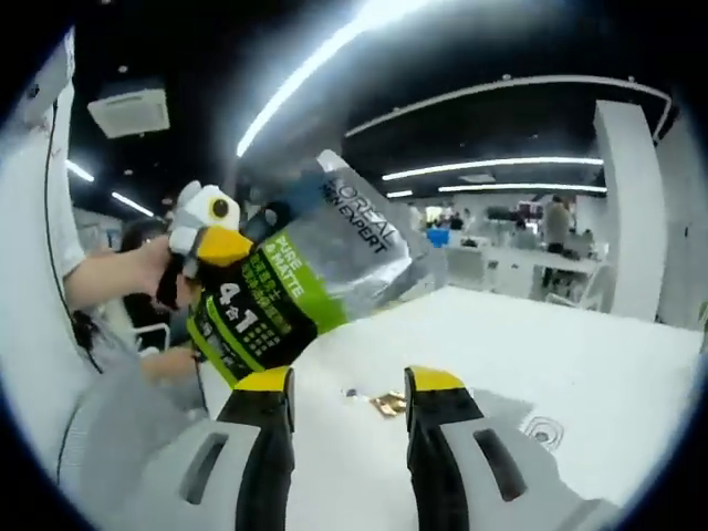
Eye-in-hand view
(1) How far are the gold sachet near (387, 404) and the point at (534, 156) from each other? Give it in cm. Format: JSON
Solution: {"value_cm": 486.9}
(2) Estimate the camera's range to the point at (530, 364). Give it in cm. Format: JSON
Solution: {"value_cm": 41.0}
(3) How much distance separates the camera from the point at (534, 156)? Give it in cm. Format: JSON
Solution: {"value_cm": 300.6}
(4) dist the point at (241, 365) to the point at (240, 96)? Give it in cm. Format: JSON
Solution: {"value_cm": 295.6}
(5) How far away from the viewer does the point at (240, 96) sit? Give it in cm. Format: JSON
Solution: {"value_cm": 194.5}
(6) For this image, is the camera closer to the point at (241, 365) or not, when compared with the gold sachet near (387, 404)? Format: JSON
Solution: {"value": true}
